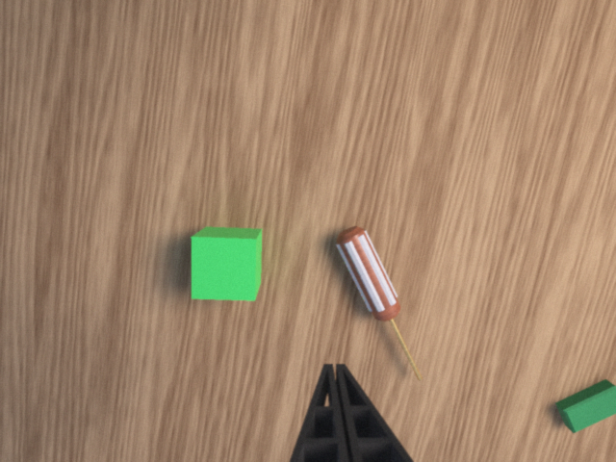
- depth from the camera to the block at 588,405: 0.291 m
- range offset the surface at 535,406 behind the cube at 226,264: 0.064 m
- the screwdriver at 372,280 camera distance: 0.262 m
